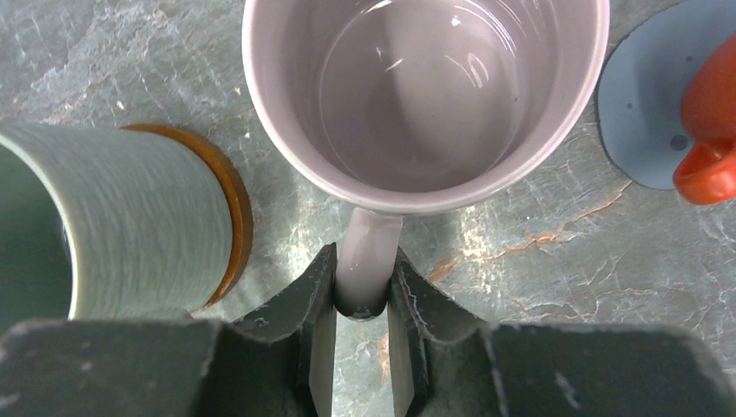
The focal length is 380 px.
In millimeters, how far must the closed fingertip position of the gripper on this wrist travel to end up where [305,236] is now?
60

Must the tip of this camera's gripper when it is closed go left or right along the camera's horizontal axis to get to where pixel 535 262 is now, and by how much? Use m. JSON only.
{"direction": "right", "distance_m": 0.084}

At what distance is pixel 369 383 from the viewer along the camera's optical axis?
203 millimetres

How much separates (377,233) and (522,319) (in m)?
0.113

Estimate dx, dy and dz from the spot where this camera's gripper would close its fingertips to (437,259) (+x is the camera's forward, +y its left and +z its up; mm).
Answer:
(41, -38, -8)

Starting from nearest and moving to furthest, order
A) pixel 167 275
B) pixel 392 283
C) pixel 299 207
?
pixel 392 283, pixel 167 275, pixel 299 207

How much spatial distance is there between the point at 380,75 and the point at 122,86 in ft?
0.505

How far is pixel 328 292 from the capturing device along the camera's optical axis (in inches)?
4.24

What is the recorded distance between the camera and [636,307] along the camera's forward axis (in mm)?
177

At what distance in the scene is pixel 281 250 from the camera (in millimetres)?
204

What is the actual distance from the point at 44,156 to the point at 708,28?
25.8 cm

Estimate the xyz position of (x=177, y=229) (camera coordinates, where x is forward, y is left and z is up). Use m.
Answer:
(0.152, 0.077, -0.008)

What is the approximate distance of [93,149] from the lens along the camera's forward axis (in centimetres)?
13.4

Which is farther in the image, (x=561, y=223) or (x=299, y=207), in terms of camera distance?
(x=299, y=207)

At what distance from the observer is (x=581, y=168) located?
0.175 m

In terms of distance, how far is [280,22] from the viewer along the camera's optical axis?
0.376ft

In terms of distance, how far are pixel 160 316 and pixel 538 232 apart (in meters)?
0.177

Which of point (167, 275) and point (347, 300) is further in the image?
point (167, 275)

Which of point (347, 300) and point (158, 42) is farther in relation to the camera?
point (158, 42)

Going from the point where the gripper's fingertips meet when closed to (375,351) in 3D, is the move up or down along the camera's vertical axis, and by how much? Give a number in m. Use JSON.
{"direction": "down", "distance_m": 0.059}

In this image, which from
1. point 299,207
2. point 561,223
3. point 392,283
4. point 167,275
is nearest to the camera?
point 392,283

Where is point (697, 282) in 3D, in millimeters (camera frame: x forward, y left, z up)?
(171, -153, -34)

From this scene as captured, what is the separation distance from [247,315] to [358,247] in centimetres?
4.5

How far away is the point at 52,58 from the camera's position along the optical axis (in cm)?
21.6

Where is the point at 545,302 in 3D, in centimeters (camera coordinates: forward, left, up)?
(18.3, -8.8, -4.6)

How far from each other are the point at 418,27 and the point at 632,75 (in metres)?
0.100

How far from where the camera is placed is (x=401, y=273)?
110mm
